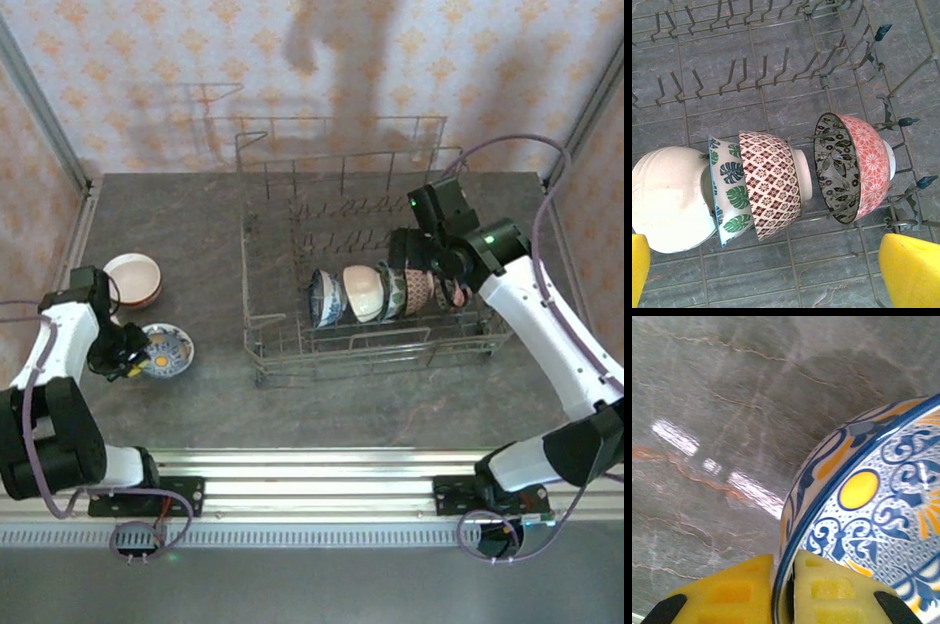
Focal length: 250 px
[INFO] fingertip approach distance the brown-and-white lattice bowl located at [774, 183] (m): 0.116
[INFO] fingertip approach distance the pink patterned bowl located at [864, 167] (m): 0.115
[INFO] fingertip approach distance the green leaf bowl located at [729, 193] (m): 0.119
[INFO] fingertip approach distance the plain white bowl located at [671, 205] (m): 0.115
